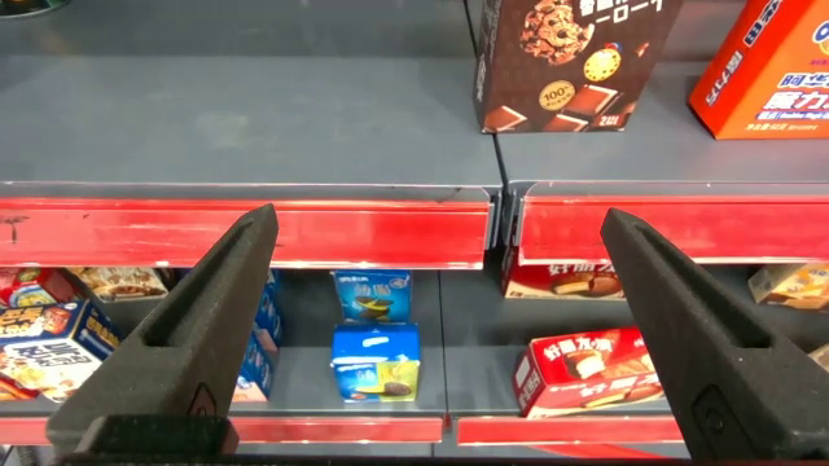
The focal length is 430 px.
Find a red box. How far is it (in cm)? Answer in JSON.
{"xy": [586, 370], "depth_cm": 46.4}
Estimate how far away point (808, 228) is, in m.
0.230
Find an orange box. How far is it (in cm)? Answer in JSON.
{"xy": [760, 91], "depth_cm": 22.6}
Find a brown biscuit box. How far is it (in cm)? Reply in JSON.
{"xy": [567, 53], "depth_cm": 21.8}
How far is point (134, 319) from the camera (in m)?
0.606
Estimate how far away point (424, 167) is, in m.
0.237
